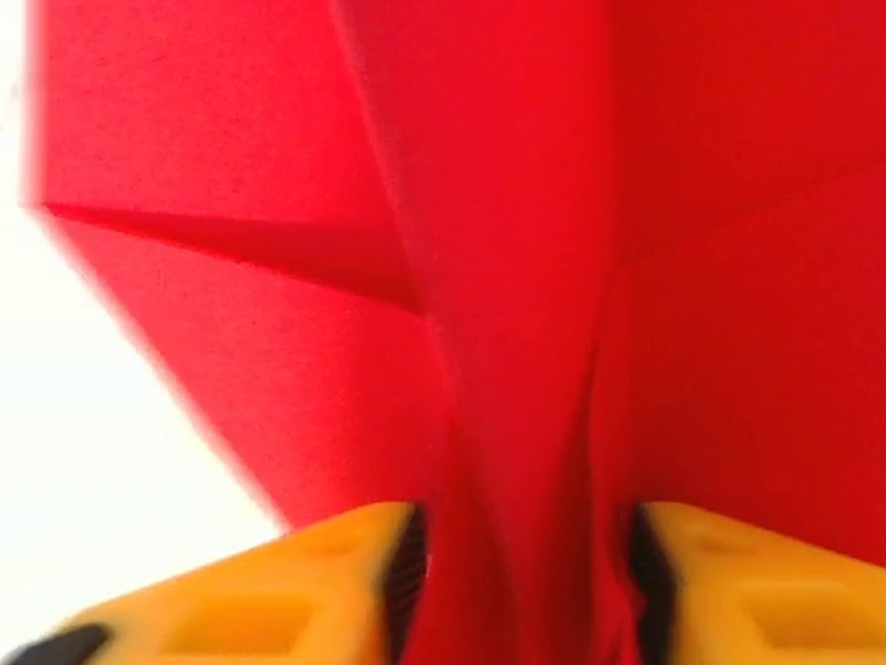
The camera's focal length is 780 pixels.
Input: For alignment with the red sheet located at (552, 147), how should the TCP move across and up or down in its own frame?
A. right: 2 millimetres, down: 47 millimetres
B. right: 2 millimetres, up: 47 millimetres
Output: B
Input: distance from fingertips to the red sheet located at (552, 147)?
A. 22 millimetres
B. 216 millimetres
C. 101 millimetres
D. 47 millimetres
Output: D
